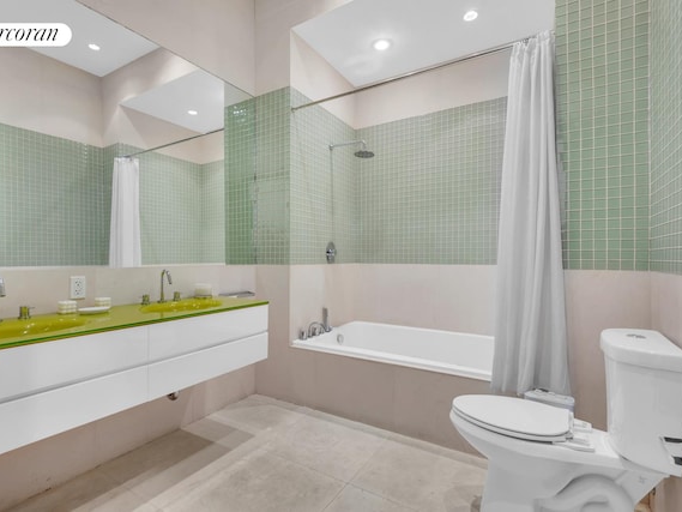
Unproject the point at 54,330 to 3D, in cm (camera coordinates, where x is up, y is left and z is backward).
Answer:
(-30, 115, -135)

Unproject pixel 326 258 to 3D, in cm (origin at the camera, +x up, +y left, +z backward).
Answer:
(-2, 13, -294)

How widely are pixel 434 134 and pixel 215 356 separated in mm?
2413

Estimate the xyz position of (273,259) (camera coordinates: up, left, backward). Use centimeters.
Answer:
(-3, 51, -259)

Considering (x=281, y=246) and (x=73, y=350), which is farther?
(x=281, y=246)

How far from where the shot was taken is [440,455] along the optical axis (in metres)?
1.90

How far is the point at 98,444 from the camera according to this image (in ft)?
5.59

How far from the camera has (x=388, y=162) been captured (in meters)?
3.18

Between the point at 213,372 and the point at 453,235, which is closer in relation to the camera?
the point at 213,372

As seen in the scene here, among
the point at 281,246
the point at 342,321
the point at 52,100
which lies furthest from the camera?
the point at 342,321

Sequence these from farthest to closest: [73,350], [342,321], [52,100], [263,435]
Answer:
[342,321], [263,435], [52,100], [73,350]

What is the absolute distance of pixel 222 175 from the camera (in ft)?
8.06

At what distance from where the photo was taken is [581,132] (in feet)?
5.63

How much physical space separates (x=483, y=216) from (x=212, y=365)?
7.30 ft

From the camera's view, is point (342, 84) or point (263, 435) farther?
point (342, 84)

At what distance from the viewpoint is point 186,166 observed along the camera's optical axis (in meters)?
2.21

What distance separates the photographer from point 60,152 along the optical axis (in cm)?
156

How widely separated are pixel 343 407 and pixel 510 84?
2122mm

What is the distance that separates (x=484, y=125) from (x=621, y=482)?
2.38 meters

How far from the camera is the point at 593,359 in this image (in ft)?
5.49

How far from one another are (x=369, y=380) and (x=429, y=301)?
1046 millimetres

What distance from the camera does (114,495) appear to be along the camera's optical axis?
1.51 m

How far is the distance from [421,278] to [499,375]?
50.5 inches
